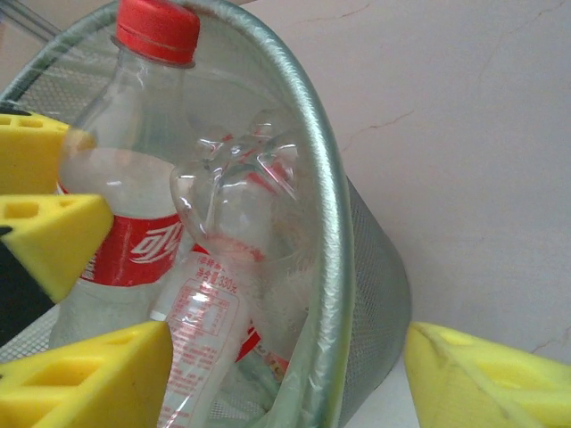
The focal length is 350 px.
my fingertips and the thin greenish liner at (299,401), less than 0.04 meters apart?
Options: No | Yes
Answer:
Yes
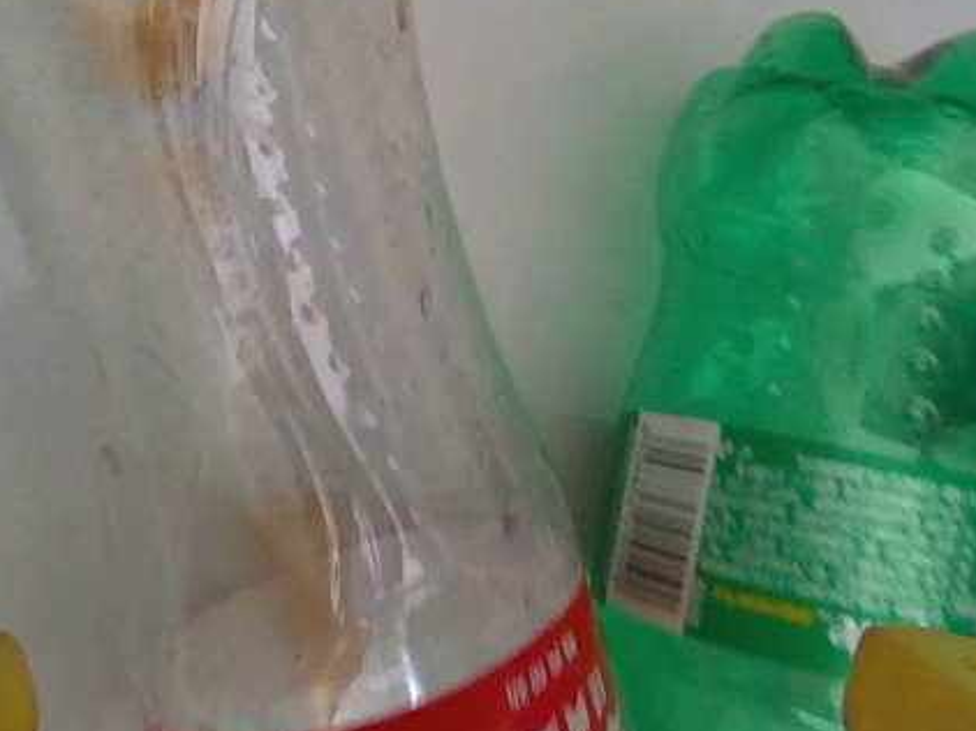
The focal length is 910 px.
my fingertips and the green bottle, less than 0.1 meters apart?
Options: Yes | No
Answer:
Yes
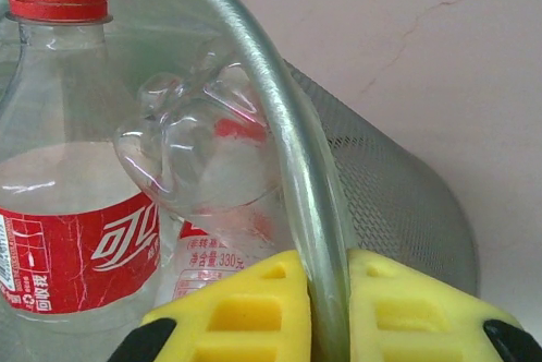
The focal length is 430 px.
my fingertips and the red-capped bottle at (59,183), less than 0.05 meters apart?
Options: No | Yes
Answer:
No
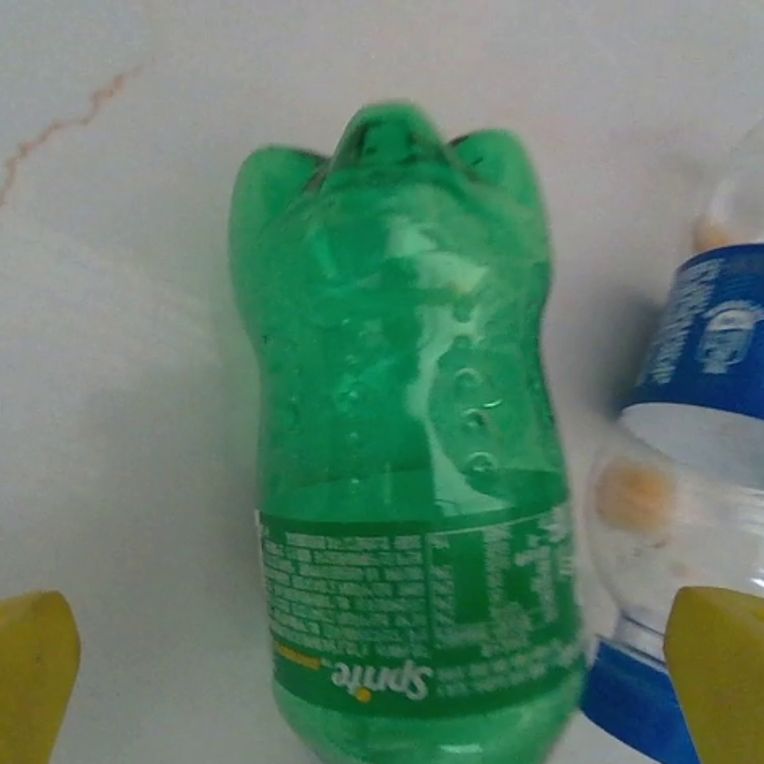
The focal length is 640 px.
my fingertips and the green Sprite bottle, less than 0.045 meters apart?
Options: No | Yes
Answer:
Yes
